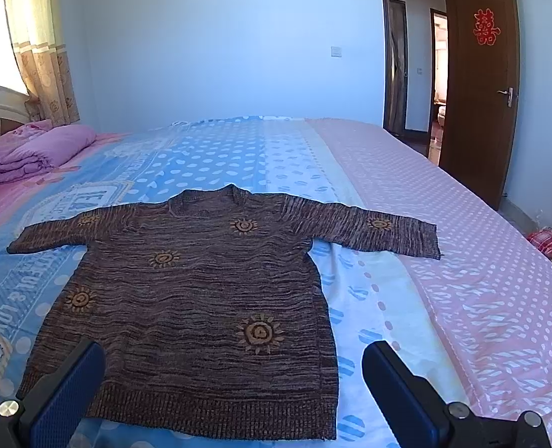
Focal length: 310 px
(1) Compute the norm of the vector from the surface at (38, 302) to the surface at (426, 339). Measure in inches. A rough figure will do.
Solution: 23
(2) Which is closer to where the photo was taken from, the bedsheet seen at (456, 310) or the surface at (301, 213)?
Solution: bedsheet seen at (456, 310)
